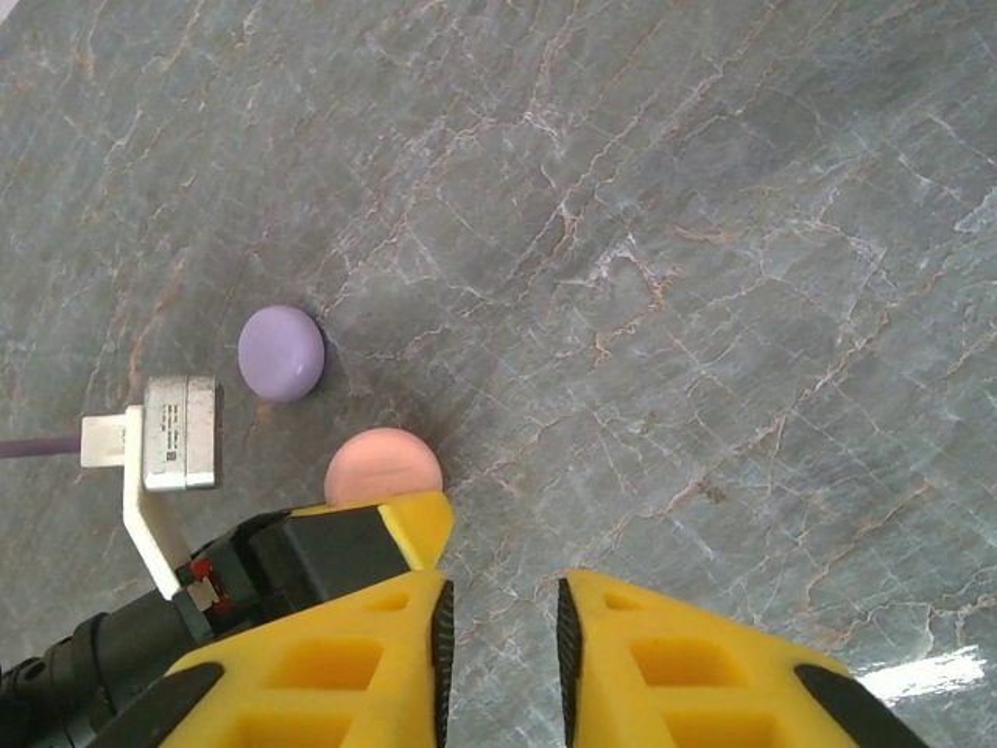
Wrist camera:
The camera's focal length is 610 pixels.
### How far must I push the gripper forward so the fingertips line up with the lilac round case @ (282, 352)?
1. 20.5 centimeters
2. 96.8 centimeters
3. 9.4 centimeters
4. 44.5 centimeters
1

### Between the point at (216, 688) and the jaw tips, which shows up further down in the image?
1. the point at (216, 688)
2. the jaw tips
1

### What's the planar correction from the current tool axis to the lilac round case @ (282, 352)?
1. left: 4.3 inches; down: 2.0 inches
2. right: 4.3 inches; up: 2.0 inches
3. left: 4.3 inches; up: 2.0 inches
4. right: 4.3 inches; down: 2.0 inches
1

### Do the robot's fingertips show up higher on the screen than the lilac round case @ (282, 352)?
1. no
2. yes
1

